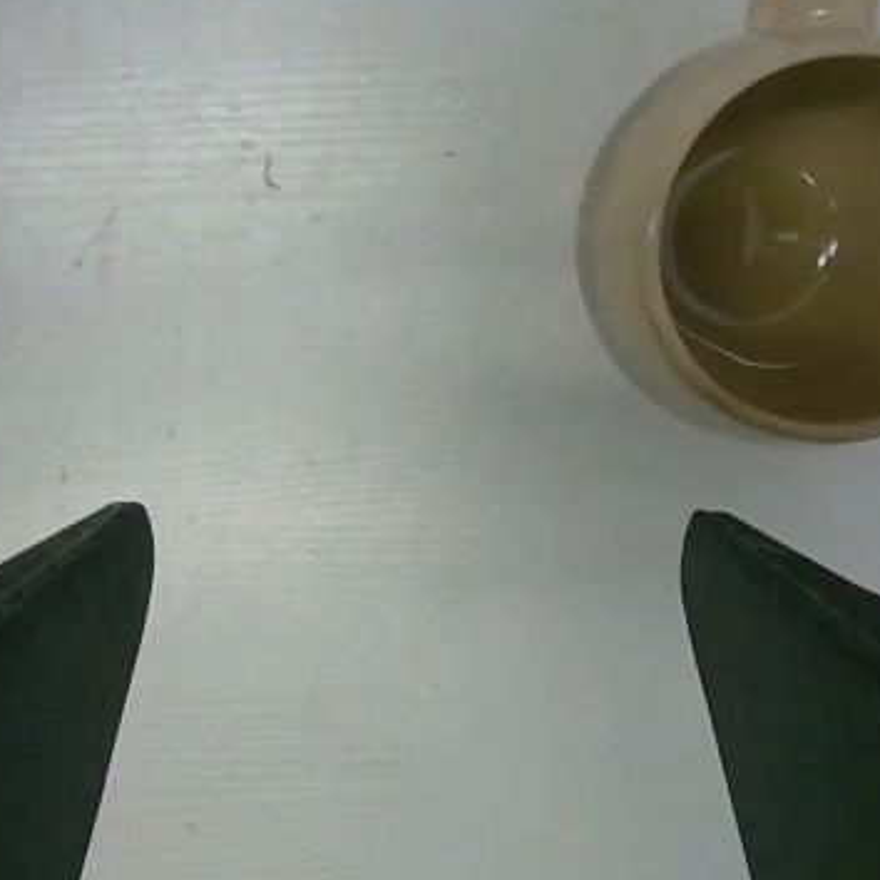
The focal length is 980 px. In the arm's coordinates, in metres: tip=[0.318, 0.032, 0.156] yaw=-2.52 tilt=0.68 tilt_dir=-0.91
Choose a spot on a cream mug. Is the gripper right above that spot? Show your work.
Cream mug: pixel (814, 217)
Going straight down, the gripper lands at: (441, 367)
Offset right in the image ≈ 0.107 m
Offset up in the image ≈ 0.046 m
Image right, in the arm's axes = (cos(yaw), sin(yaw)) = (cos(-2.52), sin(-2.52)) = (-0.813, -0.582)
Image up, in the arm's axes = (-sin(yaw), cos(yaw)) = (0.582, -0.813)
Move = offset right × image right + offset up × image up = 0.107 × (-0.813, -0.582) + 0.046 × (0.582, -0.813) = (-0.060, -0.100) m
New position = tip + move = (0.318, 0.032) + (-0.060, -0.100) = (0.258, -0.068) m
Distance to move = √((-0.060)² + (-0.100)²) = 0.117 m
Lined up (within 0.02 m)? 0.117 ≥ 0.02, so no
